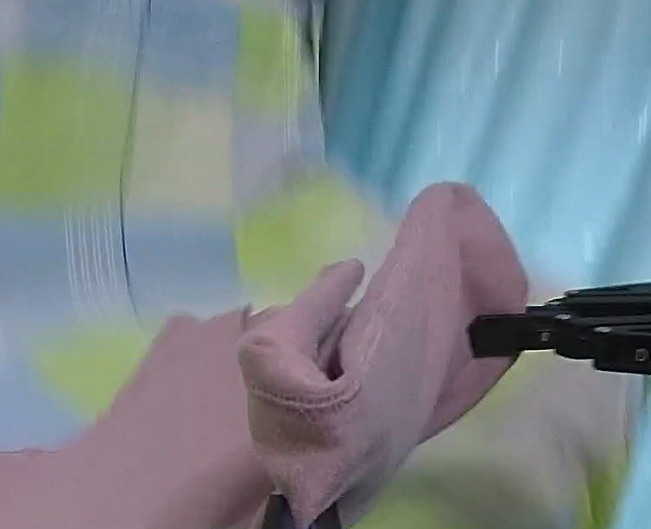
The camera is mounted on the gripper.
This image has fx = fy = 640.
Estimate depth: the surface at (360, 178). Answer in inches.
40.7 in

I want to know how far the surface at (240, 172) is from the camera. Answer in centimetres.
82.1 cm

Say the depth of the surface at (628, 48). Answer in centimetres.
79.2 cm

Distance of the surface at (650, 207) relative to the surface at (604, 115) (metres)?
0.142 m

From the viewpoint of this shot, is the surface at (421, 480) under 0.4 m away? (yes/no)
no

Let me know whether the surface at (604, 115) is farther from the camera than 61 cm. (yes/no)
yes

